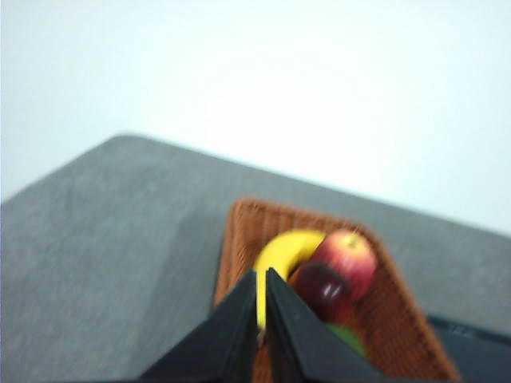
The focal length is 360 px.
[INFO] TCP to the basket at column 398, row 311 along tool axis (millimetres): 192
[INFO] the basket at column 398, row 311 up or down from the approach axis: down
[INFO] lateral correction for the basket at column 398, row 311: right
